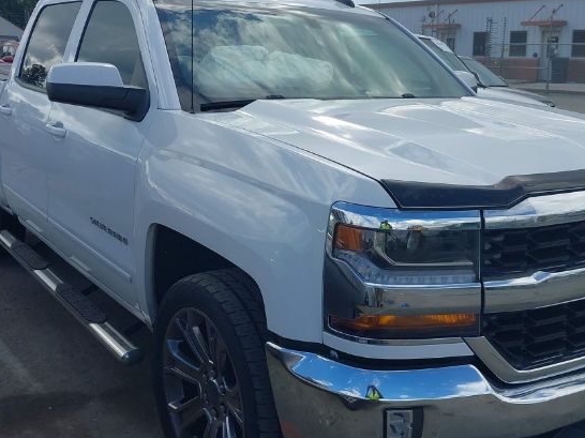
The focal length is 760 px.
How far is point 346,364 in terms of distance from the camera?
219 cm

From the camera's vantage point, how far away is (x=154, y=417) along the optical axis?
374cm

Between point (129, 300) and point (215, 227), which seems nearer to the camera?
point (215, 227)

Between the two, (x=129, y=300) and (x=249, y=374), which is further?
(x=129, y=300)

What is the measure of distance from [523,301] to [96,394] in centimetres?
254

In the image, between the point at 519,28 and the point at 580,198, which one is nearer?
the point at 580,198

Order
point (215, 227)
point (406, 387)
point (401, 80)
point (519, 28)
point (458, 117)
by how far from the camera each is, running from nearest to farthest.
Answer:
point (406, 387), point (215, 227), point (458, 117), point (401, 80), point (519, 28)

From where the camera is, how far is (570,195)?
89.9 inches

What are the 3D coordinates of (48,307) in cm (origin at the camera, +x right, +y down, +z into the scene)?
(-162, 59, 522)

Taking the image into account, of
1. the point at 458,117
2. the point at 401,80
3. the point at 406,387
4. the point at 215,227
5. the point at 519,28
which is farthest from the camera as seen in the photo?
the point at 519,28

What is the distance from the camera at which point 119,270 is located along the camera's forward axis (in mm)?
3521

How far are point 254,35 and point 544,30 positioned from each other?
35753 mm

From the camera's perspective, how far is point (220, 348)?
2.71 meters

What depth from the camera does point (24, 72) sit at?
199 inches

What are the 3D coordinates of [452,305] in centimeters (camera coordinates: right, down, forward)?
(45, 25, 213)

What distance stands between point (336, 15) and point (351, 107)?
111cm

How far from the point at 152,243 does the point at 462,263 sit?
1474 mm

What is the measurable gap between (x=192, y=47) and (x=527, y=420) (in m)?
2.10

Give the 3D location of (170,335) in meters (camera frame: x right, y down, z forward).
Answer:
(-0.47, 0.45, 3.01)

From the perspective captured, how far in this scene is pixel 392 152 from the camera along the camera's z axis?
246cm

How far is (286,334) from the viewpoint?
2.32 metres

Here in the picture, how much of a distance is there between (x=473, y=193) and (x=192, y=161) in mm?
1182

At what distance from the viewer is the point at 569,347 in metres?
2.38
